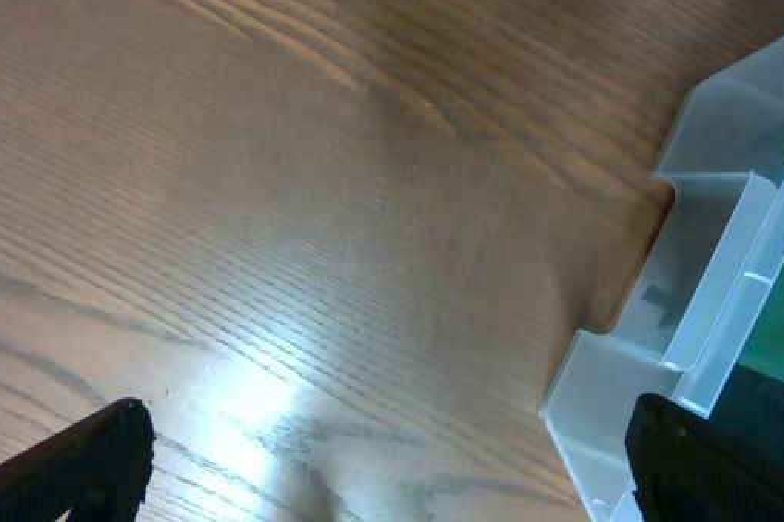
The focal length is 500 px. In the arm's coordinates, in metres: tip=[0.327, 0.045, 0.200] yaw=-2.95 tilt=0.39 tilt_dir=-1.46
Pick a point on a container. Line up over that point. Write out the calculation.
Container: pixel (767, 114)
Going straight down, the gripper lands at: (367, 278)
Offset right in the picture: about 0.189 m
Offset up in the picture: about 0.088 m
Picture right, in the arm's axes = (cos(yaw), sin(yaw)) = (cos(-2.95), sin(-2.95)) = (-0.982, -0.190)
Picture up, in the arm's axes = (-sin(yaw), cos(yaw)) = (0.190, -0.982)
Move = offset right * picture right + offset up * picture up = 0.189 * (-0.982, -0.190) + 0.088 * (0.190, -0.982) = (-0.169, -0.122) m
Goal = tip + move = (0.327, 0.045) + (-0.169, -0.122) = (0.158, -0.077) m
Distance to move = sqrt((-0.169)^2 + (-0.122)^2) = 0.208 m
Already lined up (within 0.02 m)? 0.208 >= 0.02, so no
